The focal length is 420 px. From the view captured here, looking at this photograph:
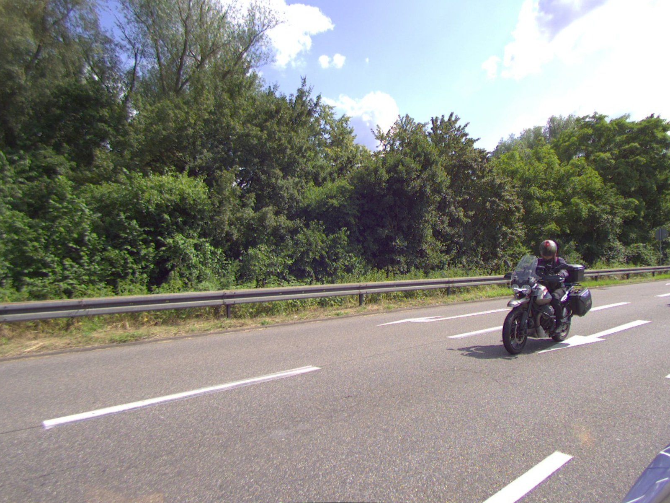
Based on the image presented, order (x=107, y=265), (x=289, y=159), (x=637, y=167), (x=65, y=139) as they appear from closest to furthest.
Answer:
1. (x=107, y=265)
2. (x=289, y=159)
3. (x=65, y=139)
4. (x=637, y=167)

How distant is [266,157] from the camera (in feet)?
62.5

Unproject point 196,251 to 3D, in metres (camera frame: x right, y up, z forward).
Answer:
(-4.20, -0.01, 12.63)

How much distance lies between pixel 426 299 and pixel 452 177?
396 inches

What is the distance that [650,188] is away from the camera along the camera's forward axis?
3478 cm

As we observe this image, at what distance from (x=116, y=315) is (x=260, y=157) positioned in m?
12.8

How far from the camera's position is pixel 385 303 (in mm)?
12098

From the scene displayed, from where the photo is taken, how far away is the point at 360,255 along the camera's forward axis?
15.9 m

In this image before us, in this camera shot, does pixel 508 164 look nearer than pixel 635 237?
Yes

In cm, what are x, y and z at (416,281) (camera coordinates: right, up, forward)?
(257, -89, 1303)

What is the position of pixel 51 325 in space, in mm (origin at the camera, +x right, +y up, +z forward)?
(-5448, -1369, 8081)

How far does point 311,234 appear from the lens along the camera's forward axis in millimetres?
15131

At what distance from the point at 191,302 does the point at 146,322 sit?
1.23 metres

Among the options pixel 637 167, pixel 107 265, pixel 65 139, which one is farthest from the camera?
pixel 637 167

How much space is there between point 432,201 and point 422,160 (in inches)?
134

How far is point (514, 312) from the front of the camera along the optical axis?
6201 mm

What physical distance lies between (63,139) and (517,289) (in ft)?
70.8

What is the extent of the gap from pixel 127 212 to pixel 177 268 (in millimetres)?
2046

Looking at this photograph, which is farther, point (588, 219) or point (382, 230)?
point (588, 219)

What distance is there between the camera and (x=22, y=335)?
7513 mm

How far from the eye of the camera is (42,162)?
59.7 feet

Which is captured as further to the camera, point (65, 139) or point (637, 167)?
point (637, 167)

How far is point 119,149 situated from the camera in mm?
18034
